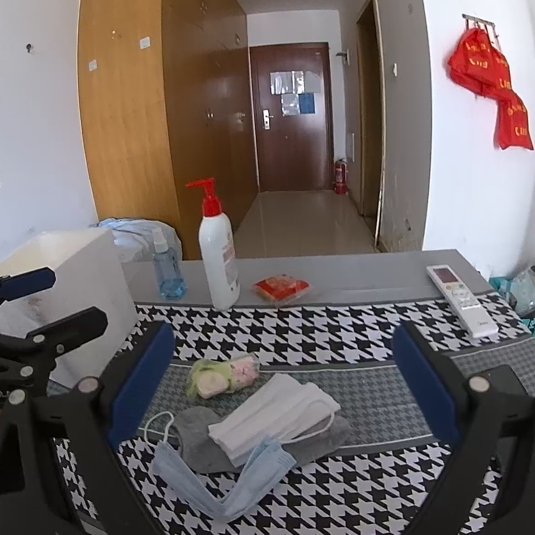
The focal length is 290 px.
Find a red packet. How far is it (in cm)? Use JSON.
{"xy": [282, 288], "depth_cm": 43.8}
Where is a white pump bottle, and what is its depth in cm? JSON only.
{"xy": [218, 253], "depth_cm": 39.8}
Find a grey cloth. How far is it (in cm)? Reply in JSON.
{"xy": [199, 437], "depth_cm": 22.4}
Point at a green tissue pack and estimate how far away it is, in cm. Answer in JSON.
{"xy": [223, 376], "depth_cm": 28.1}
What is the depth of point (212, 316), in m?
0.421
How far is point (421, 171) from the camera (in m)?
1.287
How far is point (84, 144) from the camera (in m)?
1.313
